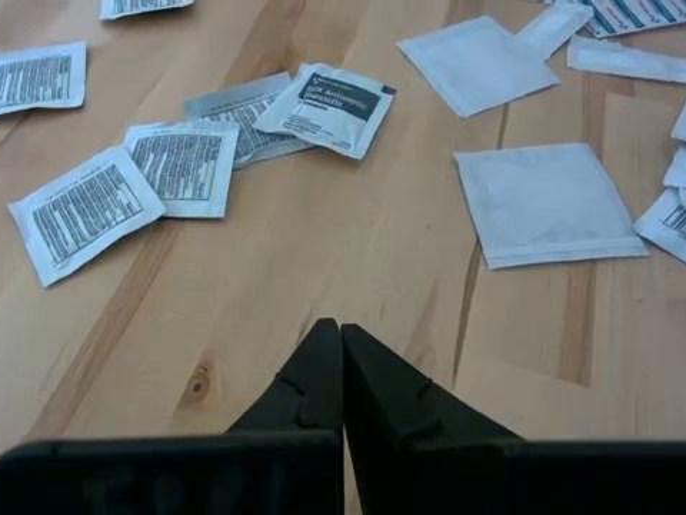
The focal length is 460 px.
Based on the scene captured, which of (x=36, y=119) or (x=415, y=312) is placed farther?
(x=36, y=119)

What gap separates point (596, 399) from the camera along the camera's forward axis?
161mm

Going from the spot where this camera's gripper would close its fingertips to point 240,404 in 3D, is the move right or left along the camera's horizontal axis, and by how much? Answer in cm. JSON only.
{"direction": "left", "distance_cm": 3.5}

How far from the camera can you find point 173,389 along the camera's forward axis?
155 millimetres

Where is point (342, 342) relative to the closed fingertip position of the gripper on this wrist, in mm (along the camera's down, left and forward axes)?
(-3, 1, -17)

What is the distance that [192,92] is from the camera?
0.23 metres

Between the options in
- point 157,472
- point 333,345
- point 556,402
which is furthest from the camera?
point 556,402

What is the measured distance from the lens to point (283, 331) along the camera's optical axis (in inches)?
6.63

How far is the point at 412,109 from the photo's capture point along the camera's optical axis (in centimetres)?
22.9

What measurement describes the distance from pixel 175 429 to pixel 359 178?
125 millimetres

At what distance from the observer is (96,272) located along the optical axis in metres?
0.18

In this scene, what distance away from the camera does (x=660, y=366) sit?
16.8 cm

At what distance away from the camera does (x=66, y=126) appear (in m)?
0.22

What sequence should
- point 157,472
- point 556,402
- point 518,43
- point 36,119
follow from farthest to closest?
point 518,43, point 36,119, point 556,402, point 157,472

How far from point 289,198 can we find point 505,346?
0.10 m

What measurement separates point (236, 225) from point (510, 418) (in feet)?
0.41

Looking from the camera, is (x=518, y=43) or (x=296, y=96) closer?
(x=296, y=96)

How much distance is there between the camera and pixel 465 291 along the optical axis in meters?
0.18

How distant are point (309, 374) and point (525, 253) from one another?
0.14 m

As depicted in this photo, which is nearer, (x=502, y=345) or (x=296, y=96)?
(x=502, y=345)

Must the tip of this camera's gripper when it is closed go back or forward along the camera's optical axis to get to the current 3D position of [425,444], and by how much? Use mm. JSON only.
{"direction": "back", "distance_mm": 52}

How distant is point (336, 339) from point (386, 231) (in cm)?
10.3

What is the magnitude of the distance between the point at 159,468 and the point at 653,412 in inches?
6.87

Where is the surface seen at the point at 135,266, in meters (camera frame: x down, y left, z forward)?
(0.004, 0.083, 0.179)

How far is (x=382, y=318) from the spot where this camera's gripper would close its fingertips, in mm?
65

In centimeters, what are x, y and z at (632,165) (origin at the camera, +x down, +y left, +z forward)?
(-4.1, -12.7, 21.5)

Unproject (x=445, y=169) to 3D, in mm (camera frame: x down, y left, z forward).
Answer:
(-39, -45, 210)
